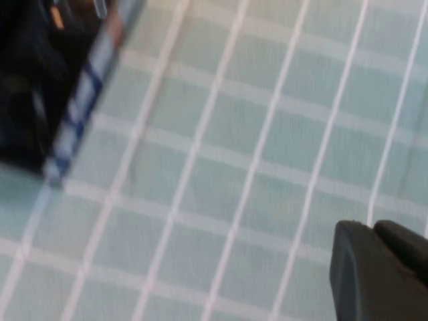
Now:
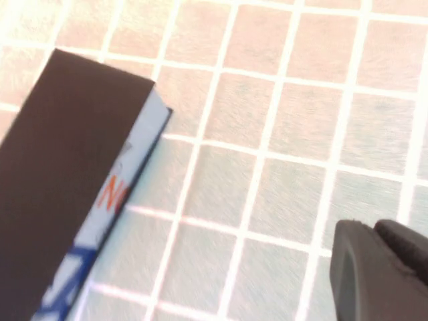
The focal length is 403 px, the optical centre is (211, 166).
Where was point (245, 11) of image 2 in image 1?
out of view
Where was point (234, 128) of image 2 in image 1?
out of view
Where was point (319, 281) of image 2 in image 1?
[284, 92]
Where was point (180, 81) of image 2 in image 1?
out of view
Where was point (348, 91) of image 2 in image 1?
out of view
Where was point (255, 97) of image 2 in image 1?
out of view
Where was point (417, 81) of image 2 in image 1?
out of view
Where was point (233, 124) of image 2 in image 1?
out of view
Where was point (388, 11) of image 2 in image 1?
out of view
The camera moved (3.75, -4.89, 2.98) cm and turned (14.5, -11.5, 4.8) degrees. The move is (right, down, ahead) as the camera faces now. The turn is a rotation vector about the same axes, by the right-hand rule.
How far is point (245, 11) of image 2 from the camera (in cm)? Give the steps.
Match in image 1: out of view, so can't triangulate
Depth ≈ 26.2 cm
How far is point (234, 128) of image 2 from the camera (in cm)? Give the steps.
Match in image 1: out of view, so can't triangulate
Depth ≈ 24.4 cm
